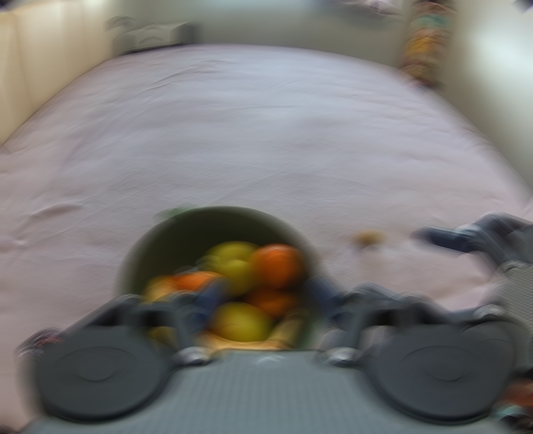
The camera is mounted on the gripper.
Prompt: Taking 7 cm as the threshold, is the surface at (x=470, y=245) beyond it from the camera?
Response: Yes.

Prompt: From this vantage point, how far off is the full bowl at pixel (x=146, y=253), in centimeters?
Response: Roughly 24.2 cm.

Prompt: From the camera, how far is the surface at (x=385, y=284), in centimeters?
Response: Roughly 31.8 cm.

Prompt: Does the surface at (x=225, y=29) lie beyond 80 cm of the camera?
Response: Yes.

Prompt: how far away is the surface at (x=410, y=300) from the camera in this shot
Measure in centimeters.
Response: Roughly 8.8 cm.

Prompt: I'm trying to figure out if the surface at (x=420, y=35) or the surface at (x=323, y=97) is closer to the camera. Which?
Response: The surface at (x=323, y=97).

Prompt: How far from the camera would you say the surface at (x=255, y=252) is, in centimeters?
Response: Roughly 27.3 cm.

